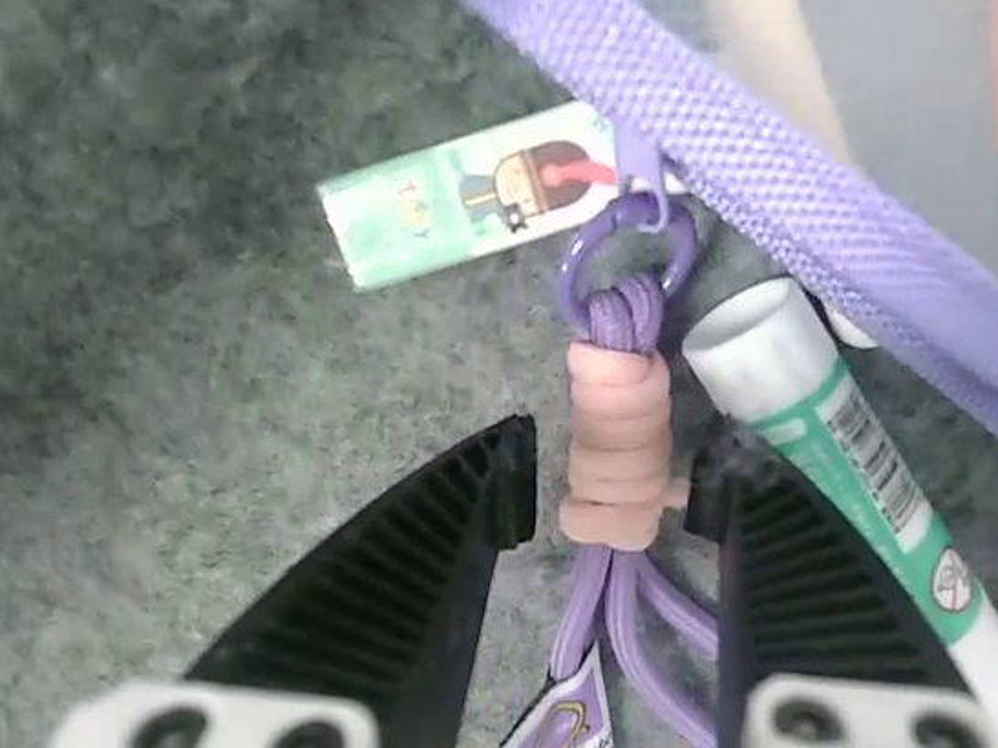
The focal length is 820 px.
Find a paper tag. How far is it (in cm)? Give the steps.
Pixel: (518, 181)
Opposite edges: (337, 239), (614, 152)
Span in the image = √((614 − 337)² + (239 − 152)²) = 290 px
Actual span ≈ 4.0 cm
Depth = focal length × actual span / span in the image = 820 × 4.0 / 290 = 11.3 cm
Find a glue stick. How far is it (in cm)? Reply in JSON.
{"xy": [761, 353], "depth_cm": 11.6}
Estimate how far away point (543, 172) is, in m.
0.11
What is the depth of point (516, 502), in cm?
11.5
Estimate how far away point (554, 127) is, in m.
0.11
